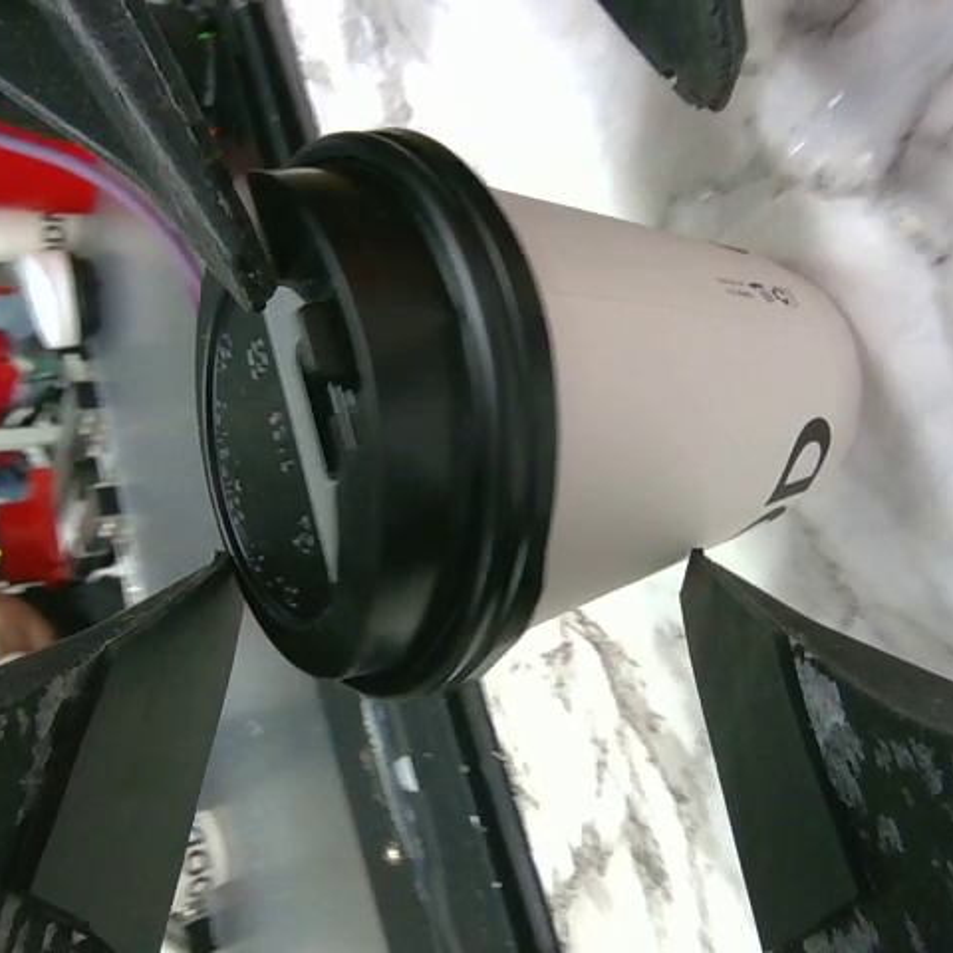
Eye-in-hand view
grip width for the cup at (493, 406) (cm): 10.3
the cup at (493, 406) z-depth (cm): 9.6
depth reading for the black lid at (382, 487) (cm): 9.3
